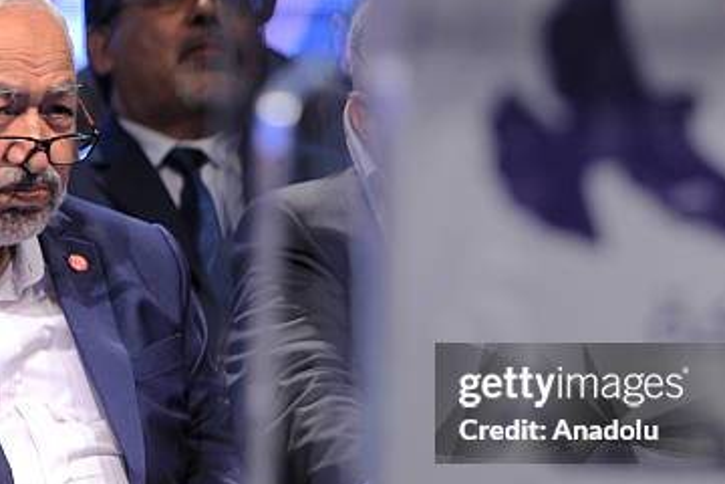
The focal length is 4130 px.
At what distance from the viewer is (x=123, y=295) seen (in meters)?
5.31

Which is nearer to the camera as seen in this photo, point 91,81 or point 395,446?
point 395,446

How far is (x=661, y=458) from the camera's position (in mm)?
4498

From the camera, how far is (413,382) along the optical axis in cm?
442

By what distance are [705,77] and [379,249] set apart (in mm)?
401

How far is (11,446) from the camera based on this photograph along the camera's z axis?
5061 mm

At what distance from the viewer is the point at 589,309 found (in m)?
4.46

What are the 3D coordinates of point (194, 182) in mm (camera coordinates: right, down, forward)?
(-230, -81, 5655)

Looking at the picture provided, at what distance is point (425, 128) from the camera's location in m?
4.36

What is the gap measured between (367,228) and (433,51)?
215 mm

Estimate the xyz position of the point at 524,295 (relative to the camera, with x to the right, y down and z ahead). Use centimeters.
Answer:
(17, 6, 443)

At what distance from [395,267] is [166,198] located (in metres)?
1.31

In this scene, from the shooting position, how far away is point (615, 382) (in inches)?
176

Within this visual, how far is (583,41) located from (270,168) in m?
0.41

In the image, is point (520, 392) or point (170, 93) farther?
point (170, 93)

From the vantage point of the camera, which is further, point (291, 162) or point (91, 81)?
point (91, 81)

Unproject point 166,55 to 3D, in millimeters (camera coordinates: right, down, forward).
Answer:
(-270, -257, 5683)

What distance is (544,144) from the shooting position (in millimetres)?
4405

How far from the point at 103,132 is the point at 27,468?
737 millimetres

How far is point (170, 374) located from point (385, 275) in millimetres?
896

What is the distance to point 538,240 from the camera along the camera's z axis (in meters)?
4.42
